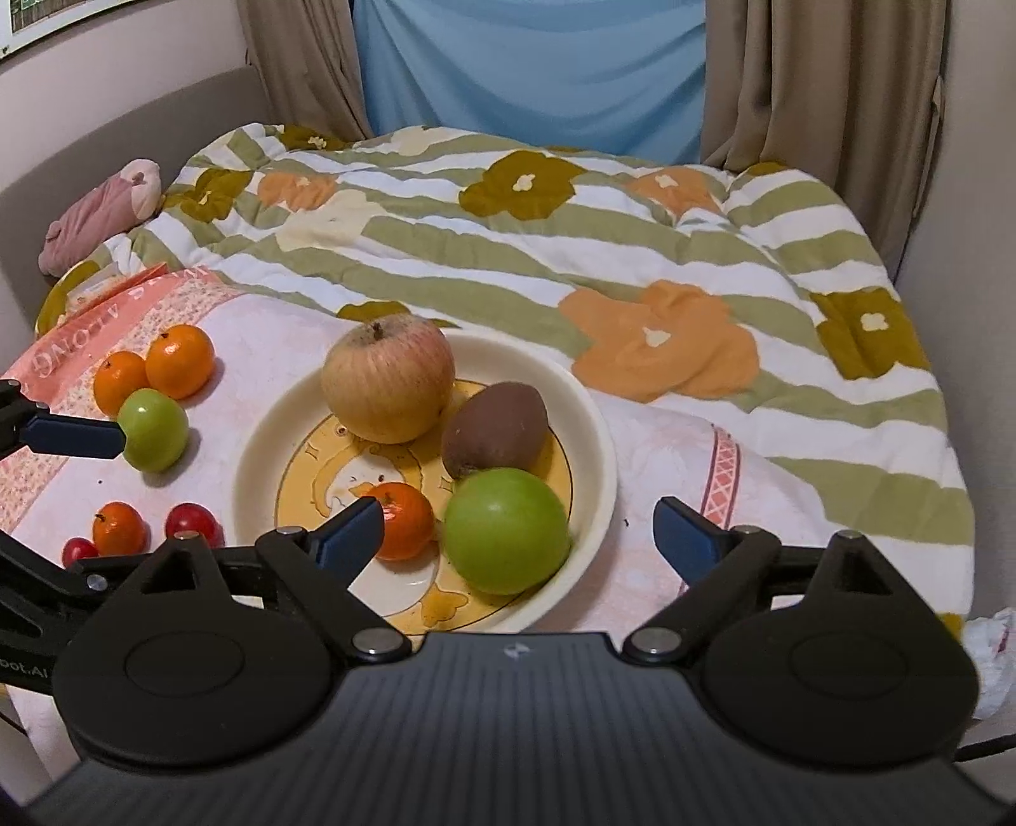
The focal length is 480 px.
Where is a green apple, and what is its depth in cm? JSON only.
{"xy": [506, 537], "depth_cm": 17.5}
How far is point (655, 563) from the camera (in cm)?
21.1
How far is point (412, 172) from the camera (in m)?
1.024
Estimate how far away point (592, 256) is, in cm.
71.0
